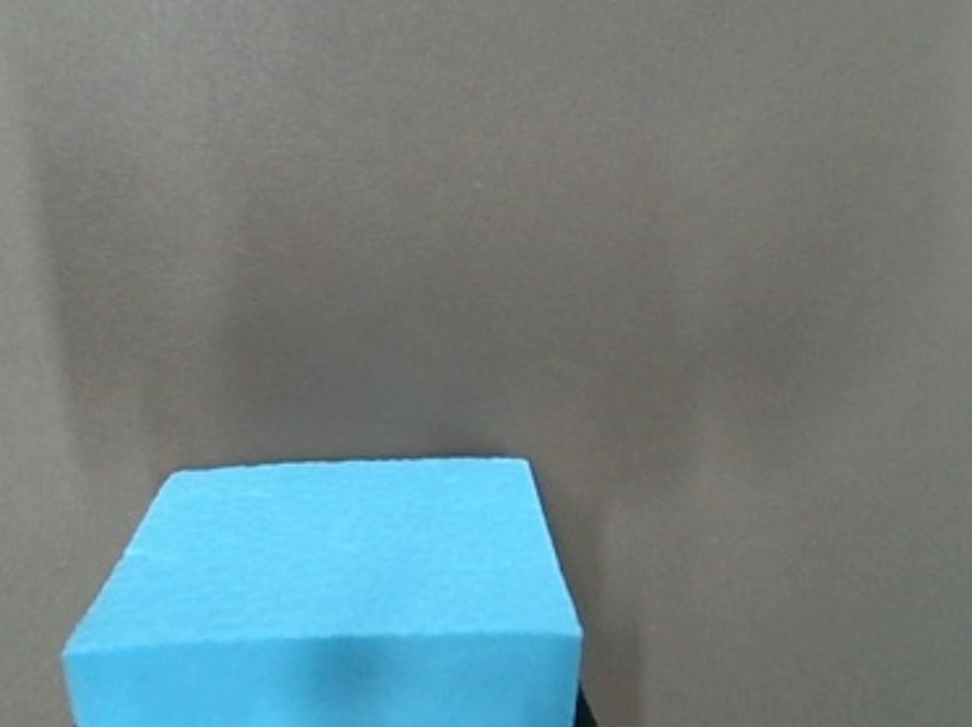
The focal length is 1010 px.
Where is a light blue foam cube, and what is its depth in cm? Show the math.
Pixel: (319, 663)
Opposite edges: (71, 694), (574, 694)
Size in the image = 574 − 71 = 503 px
Actual size ≈ 5.6 cm
Distance = focal length × actual size ÷ size in the image = 1010 × 5.6 ÷ 503 = 11.2 cm
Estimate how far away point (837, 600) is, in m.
0.181
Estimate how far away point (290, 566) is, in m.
0.127
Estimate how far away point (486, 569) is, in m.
0.125
